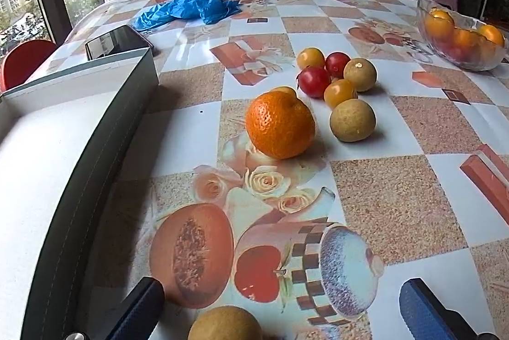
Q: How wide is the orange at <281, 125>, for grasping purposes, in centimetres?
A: ~3.4 cm.
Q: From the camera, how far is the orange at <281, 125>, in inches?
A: ~5.3 in.
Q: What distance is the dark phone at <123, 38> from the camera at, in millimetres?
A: ~281 mm.
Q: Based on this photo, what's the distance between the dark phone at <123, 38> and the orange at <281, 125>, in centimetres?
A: ~30.3 cm.
